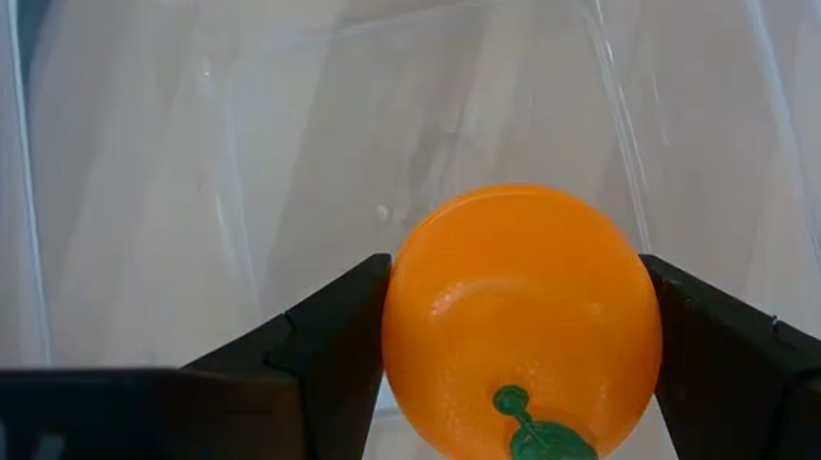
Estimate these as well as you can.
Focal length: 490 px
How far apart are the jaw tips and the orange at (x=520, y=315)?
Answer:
32 mm.
